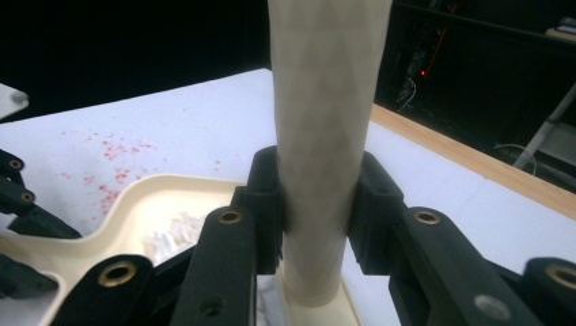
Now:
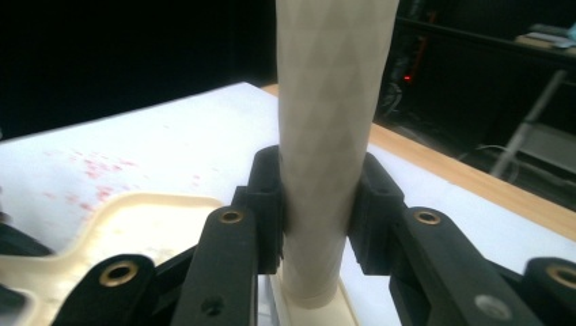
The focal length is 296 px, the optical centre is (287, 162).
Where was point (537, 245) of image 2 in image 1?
out of view
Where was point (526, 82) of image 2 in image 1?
[550, 79]
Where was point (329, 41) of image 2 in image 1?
moved
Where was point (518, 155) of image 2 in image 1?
[536, 155]
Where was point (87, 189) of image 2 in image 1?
[104, 170]
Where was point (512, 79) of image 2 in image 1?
[535, 76]
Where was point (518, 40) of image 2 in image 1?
[547, 33]
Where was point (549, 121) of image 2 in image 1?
[571, 121]
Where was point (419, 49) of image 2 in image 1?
[436, 43]
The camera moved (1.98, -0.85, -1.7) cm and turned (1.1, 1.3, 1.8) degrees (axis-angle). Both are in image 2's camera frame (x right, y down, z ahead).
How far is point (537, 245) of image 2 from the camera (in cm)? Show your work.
Same point in image 1: out of view, so can't triangulate
Estimated depth ~ 29.0 cm
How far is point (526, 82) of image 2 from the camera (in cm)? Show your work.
Same point in image 1: (550, 79)
Lens distortion: small
Without the rotation = (550, 79) rotated by (-1.1, -1.3, -1.8) degrees = (534, 79)
Shift in x = 534 - 526 = 8 px, too small to triangulate
Estimated depth ~ 128.3 cm
